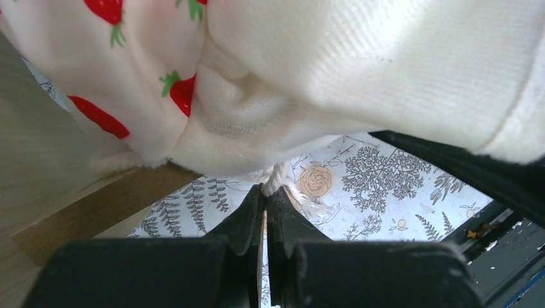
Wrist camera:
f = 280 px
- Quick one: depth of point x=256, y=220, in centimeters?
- 9 centimeters.
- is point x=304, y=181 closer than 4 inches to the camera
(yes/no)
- No.
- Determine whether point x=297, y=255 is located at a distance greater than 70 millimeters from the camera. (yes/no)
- No.
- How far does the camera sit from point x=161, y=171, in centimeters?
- 9 centimeters.
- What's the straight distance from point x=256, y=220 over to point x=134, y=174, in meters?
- 0.04 meters.
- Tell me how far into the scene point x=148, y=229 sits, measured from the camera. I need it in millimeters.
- 202 millimeters.
